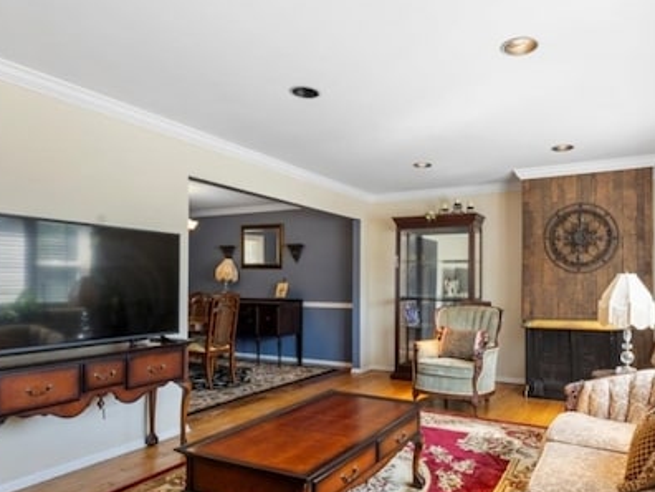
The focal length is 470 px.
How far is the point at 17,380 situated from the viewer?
2.56 meters

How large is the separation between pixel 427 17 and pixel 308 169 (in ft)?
9.69

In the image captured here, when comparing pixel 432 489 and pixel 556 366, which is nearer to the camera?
pixel 432 489

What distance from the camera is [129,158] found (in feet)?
11.8

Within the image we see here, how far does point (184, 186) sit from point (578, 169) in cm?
370

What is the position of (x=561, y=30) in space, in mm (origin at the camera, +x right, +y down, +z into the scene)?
(1141, -1039, 2192)

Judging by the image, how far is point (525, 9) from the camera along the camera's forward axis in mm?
2050

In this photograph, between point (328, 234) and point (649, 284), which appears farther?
point (328, 234)

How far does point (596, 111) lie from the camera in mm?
3133

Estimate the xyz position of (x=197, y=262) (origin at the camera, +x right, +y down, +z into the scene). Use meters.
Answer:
(-2.09, 0.31, 8.23)

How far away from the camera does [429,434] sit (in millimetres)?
3425

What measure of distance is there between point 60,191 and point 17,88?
0.60 meters

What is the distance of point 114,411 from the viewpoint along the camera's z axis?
341 cm

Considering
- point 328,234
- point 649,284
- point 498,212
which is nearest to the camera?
point 649,284

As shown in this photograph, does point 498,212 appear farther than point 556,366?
Yes

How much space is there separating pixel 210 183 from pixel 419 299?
2.83 meters

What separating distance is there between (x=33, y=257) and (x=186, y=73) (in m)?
1.33

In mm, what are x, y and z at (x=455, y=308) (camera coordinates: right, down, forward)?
(1359, 666, 4715)

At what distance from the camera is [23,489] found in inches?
114

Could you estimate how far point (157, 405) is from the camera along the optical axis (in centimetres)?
367

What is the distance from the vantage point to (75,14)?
2.43 metres

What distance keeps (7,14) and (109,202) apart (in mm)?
1253

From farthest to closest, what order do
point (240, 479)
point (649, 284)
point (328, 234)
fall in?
1. point (328, 234)
2. point (649, 284)
3. point (240, 479)
